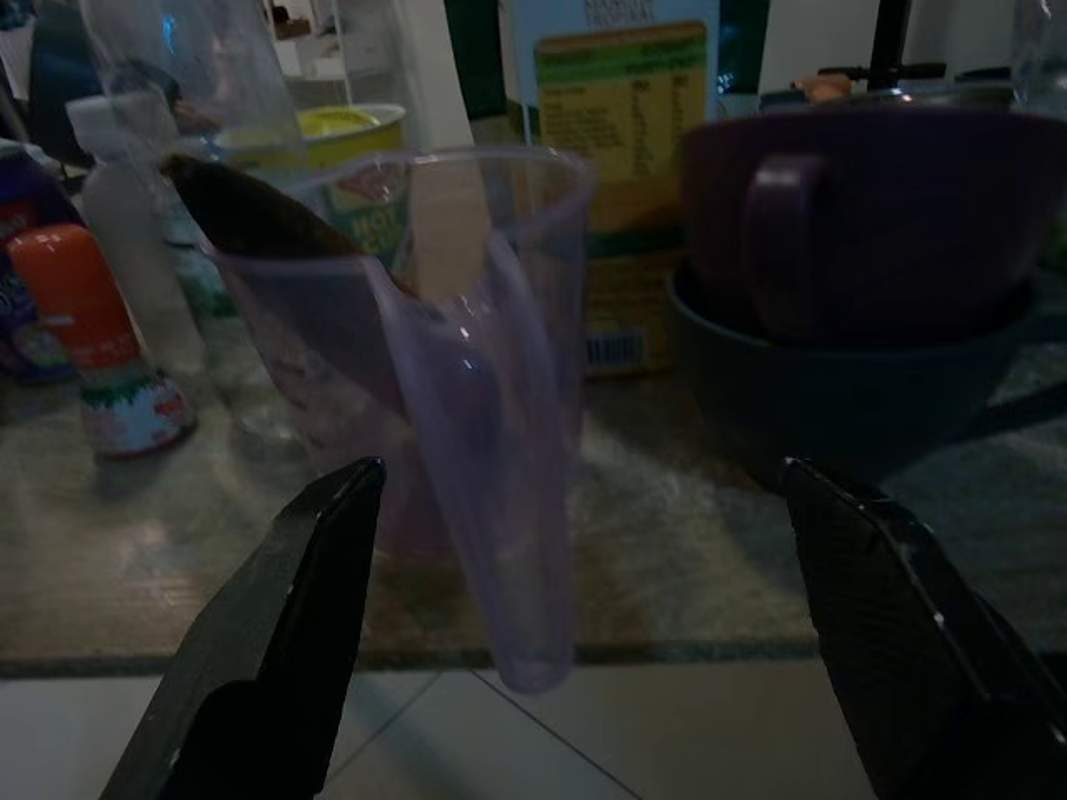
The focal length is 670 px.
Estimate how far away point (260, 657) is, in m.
0.07
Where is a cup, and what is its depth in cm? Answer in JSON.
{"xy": [861, 412], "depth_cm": 18.0}
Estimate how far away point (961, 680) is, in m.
0.06
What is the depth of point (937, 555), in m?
0.07
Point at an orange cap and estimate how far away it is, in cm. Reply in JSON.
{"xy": [57, 259], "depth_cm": 25.2}
